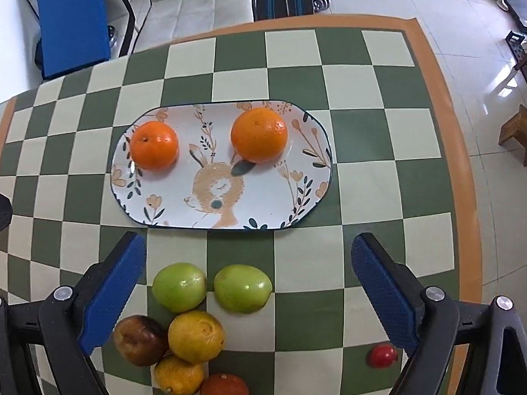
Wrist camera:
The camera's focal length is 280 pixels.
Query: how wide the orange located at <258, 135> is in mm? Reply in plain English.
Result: To fit around the orange located at <258, 135>, the fingers should spread 61 millimeters.
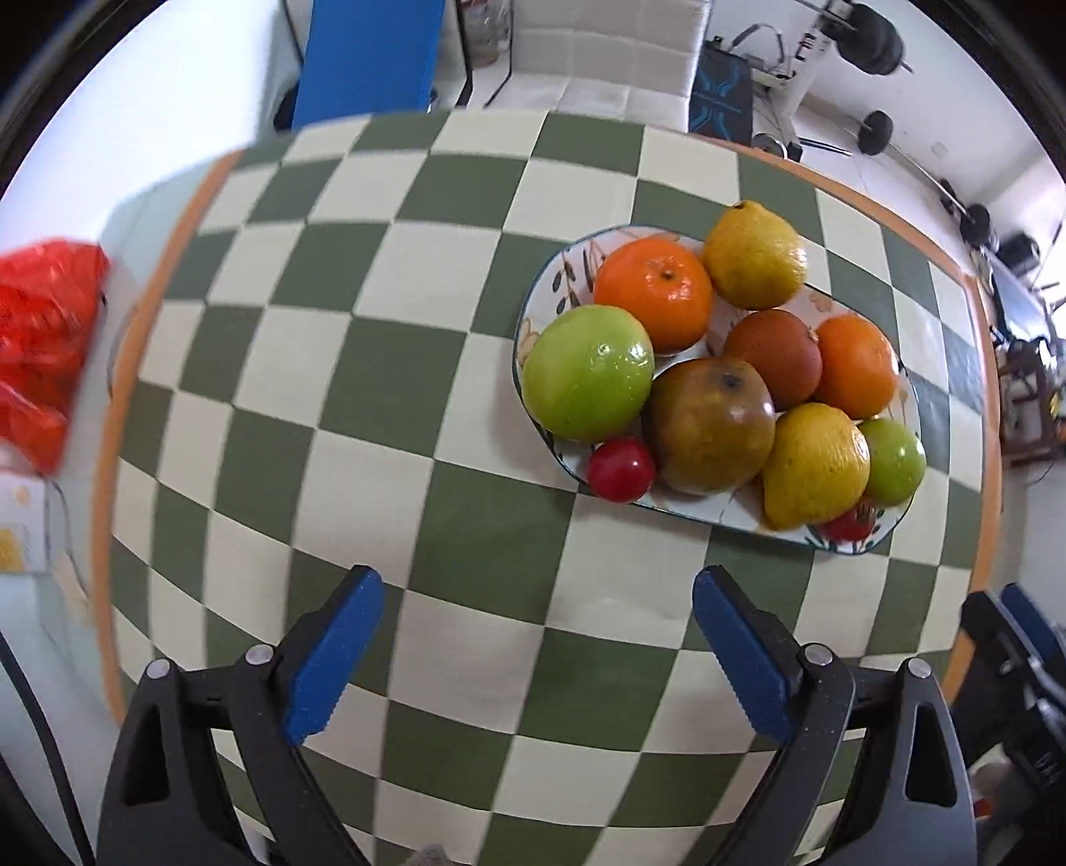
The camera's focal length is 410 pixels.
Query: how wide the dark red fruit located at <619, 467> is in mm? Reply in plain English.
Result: To fit around the dark red fruit located at <619, 467>, the fingers should spread 29 millimeters.
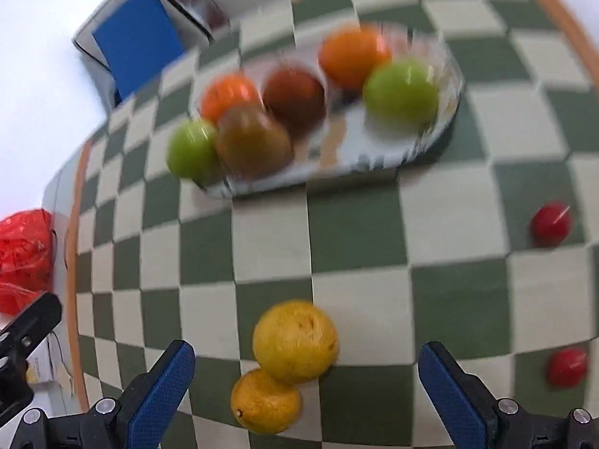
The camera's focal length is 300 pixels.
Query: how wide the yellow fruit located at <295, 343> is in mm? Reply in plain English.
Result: To fit around the yellow fruit located at <295, 343>, the fingers should spread 60 millimeters.
